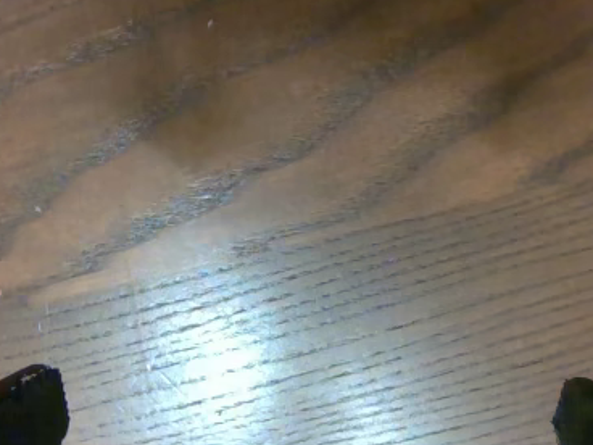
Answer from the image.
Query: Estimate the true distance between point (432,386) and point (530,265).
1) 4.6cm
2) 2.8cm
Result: 1
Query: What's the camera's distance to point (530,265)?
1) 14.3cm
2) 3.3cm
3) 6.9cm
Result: 1
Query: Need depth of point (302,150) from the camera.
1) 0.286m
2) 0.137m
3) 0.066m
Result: 2
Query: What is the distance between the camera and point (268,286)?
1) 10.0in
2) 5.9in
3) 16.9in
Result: 2
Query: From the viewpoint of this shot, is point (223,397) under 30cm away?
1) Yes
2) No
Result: 1
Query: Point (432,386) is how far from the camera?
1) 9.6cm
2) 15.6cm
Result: 2
